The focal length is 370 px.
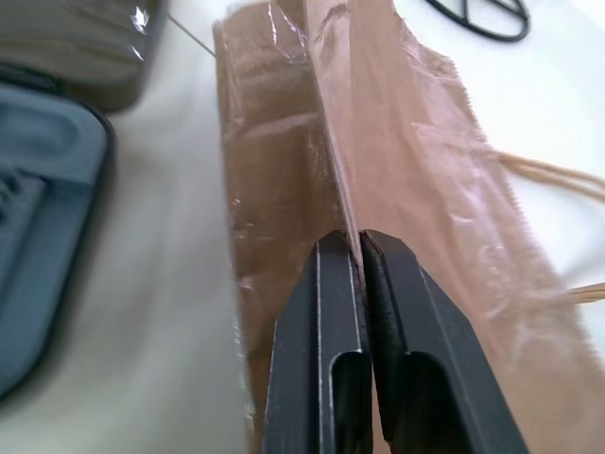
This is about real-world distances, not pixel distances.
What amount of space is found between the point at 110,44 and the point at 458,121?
156 millimetres

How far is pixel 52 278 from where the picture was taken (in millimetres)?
88

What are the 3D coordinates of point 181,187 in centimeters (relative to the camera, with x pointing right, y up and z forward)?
(-3.9, 1.3, 12.3)

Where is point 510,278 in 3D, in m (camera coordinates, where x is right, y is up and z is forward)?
(0.080, -0.020, 0.140)

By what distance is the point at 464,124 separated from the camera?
0.606 ft

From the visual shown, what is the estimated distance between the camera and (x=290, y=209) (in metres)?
0.110

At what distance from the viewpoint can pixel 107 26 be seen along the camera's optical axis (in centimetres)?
14.0

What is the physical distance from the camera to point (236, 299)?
0.104 m

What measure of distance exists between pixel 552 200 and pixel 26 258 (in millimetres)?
240

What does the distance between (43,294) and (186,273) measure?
0.118ft

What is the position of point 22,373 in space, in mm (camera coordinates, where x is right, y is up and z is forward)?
(-63, -33, 84)

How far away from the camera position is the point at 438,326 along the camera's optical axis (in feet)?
0.199

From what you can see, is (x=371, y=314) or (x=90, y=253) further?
(x=90, y=253)

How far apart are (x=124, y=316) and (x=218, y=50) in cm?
10.4

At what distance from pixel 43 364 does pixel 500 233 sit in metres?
0.159

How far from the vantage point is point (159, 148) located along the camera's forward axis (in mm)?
131

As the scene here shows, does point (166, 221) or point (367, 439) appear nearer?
point (367, 439)

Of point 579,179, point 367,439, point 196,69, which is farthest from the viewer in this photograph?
point 579,179

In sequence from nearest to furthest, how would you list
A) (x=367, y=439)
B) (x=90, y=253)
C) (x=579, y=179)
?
1. (x=367, y=439)
2. (x=90, y=253)
3. (x=579, y=179)

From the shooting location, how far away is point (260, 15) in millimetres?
145

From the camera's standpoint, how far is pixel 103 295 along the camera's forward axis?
4.09 inches

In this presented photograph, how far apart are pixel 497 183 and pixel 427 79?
0.199 ft

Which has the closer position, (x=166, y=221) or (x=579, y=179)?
(x=166, y=221)
